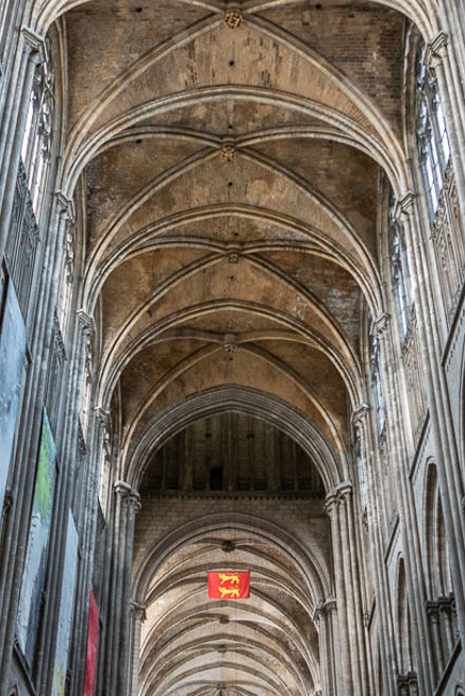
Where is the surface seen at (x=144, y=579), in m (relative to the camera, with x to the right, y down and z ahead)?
(-3.07, 8.03, 39.61)

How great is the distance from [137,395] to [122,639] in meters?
7.68

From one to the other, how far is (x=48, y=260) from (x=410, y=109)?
8.55 m

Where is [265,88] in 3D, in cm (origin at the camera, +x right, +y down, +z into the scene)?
(77, -603, 2571)

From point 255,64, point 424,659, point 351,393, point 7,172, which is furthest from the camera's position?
point 351,393

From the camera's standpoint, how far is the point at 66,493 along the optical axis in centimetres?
2365

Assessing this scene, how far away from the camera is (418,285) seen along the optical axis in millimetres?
21506

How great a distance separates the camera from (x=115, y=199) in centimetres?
2858

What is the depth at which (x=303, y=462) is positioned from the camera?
42.8 meters

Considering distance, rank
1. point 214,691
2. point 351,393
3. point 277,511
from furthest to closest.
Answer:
point 214,691
point 277,511
point 351,393

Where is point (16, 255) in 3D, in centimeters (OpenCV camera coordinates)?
(-370, -159, 1915)

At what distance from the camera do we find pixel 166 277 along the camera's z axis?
3236 centimetres

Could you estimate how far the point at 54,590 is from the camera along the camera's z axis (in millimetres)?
21904

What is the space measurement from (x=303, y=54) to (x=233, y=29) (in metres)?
1.66

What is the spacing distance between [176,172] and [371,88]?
6004mm

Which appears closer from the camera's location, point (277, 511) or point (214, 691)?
point (277, 511)

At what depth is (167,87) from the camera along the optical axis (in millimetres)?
25447

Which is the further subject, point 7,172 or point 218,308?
point 218,308

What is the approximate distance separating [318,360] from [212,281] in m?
5.21

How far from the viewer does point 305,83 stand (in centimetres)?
2538

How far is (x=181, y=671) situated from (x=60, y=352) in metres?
35.1

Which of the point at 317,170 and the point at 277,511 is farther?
the point at 277,511

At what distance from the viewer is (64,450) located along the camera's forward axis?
24.0 m
